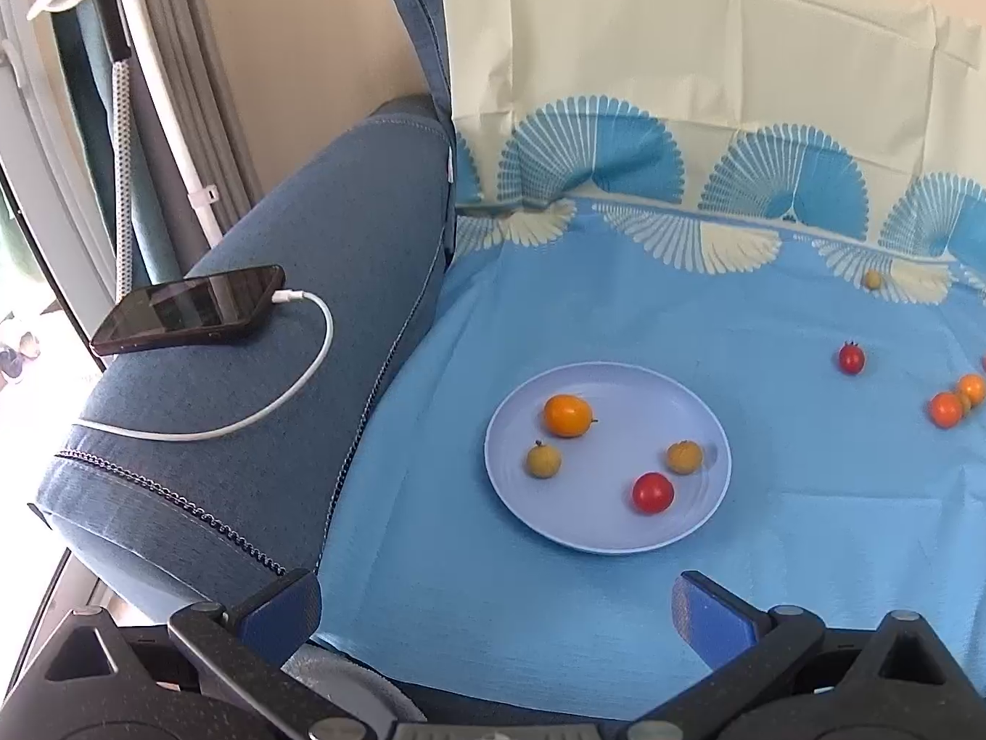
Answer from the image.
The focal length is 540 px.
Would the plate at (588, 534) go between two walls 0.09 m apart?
no
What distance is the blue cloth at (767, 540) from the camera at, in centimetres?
Estimated at 36.2 cm.
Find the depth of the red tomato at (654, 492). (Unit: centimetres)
Estimated at 37.1 cm.
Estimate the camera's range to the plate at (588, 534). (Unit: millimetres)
Approximately 372 mm.
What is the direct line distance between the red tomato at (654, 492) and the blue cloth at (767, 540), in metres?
Close to 0.097 m.
